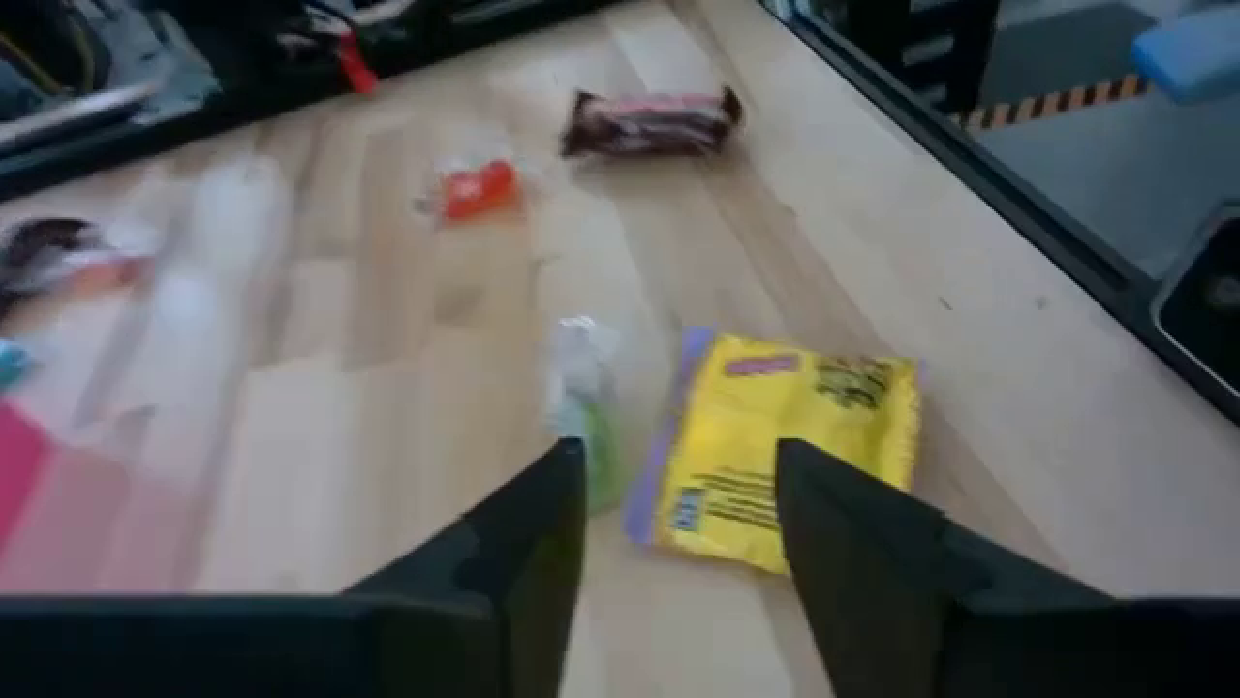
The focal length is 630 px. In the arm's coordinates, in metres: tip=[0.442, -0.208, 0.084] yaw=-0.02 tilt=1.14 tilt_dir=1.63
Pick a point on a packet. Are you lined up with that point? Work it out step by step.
Packet: pixel (756, 417)
Spot straight below the gripper: (717, 638)
Offset right in the image ~ 0.018 m
Offset up in the image ~ 0.056 m
Image right, in the arm's axes = (cos(yaw), sin(yaw)) = (cos(-0.02), sin(-0.02)) = (1.000, -0.020)
Image up, in the arm's axes = (-sin(yaw), cos(yaw)) = (0.020, 1.000)
Move = offset right * image right + offset up * image up = 0.018 * (1.000, -0.020) + 0.056 * (0.020, 1.000) = (0.019, 0.056) m
Goal = tip + move = (0.442, -0.208) + (0.019, 0.056) = (0.461, -0.152) m
Length of the move = sqrt(0.019**2 + 0.056**2) = 0.059 m
Lined up (within 0.02 m)? 0.059 >= 0.02, so no
